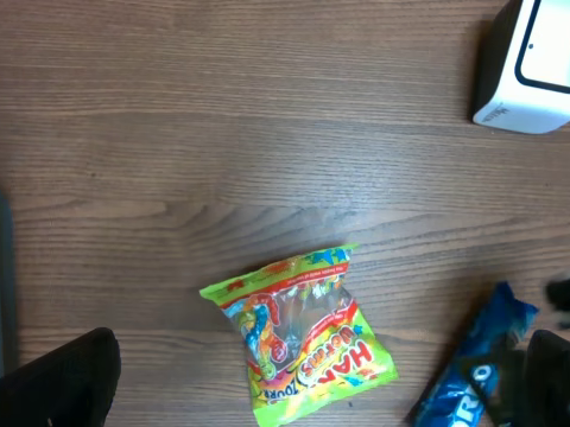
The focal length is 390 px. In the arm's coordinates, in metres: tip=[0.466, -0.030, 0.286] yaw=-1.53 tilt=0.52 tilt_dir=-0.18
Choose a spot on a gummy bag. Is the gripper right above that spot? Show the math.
Gummy bag: at (318, 359)
Spot straight below the gripper: (279, 266)
Error right in the image ≈ 0.037 m
Error up in the image ≈ -0.086 m
Image right, in the arm's axes = (cos(yaw), sin(yaw)) = (cos(-1.53), sin(-1.53)) = (0.041, -0.999)
Image up, in the arm's axes = (-sin(yaw), cos(yaw)) = (0.999, 0.041)
Move = error right × image right + error up × image up = 0.037 × (0.041, -0.999) + (-0.086) × (0.999, 0.041) = (-0.084, -0.040) m
Goal = tip + move = (0.466, -0.030) + (-0.084, -0.040) = (0.382, -0.070) m
Length of the move = √((-0.084)² + (-0.040)²) = 0.093 m
Lined up (within 0.02 m)? 0.093 ≥ 0.02, so no
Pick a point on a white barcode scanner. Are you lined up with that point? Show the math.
White barcode scanner: at (545, 42)
Spot straight below the gripper: (279, 266)
Error right in the image ≈ 0.230 m
Error up in the image ≈ 0.203 m
Image right, in the arm's axes = (cos(yaw), sin(yaw)) = (cos(-1.53), sin(-1.53)) = (0.041, -0.999)
Image up, in the arm's axes = (-sin(yaw), cos(yaw)) = (0.999, 0.041)
Move = error right × image right + error up × image up = 0.230 × (0.041, -0.999) + 0.203 × (0.999, 0.041) = (0.212, -0.221) m
Goal = tip + move = (0.466, -0.030) + (0.212, -0.221) = (0.678, -0.251) m
Length of the move = √(0.212² + (-0.221)²) = 0.306 m
Lined up (within 0.02 m)? 0.306 ≥ 0.02, so no
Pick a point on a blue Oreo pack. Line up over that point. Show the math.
Blue Oreo pack: at (450, 408)
Spot straight below the gripper: (279, 266)
Error right in the image ≈ 0.168 m
Error up in the image ≈ -0.139 m
Image right, in the arm's axes = (cos(yaw), sin(yaw)) = (cos(-1.53), sin(-1.53)) = (0.041, -0.999)
Image up, in the arm's axes = (-sin(yaw), cos(yaw)) = (0.999, 0.041)
Move = error right × image right + error up × image up = 0.168 × (0.041, -0.999) + (-0.139) × (0.999, 0.041) = (-0.132, -0.174) m
Goal = tip + move = (0.466, -0.030) + (-0.132, -0.174) = (0.334, -0.204) m
Length of the move = √((-0.132)² + (-0.174)²) = 0.218 m
Lined up to begin with (within 0.02 m)? 0.218 ≥ 0.02, so no
